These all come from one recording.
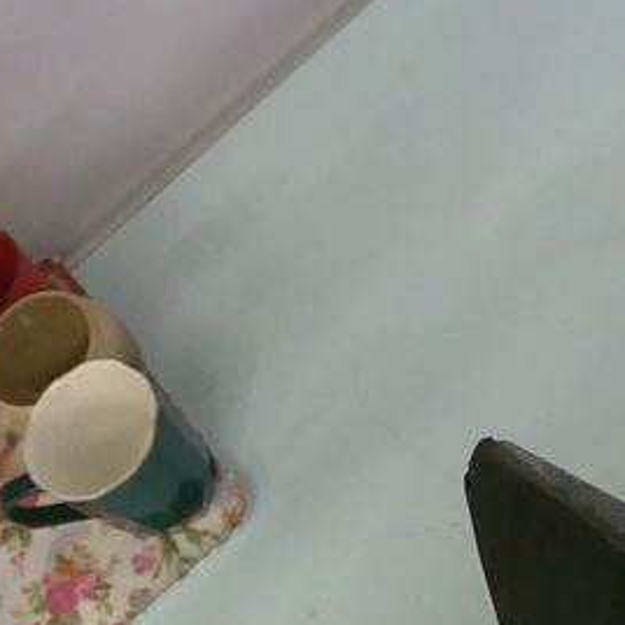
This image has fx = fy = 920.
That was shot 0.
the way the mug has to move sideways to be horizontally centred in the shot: right.
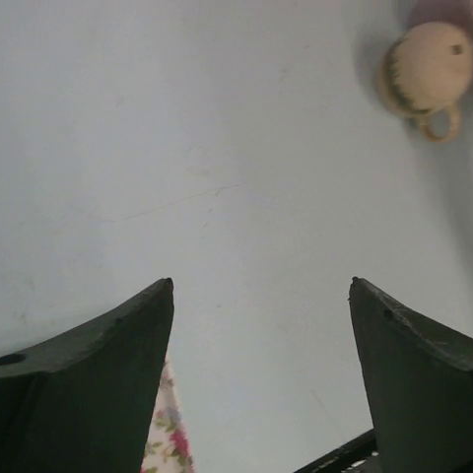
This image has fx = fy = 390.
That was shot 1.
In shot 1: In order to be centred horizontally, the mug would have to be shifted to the left.
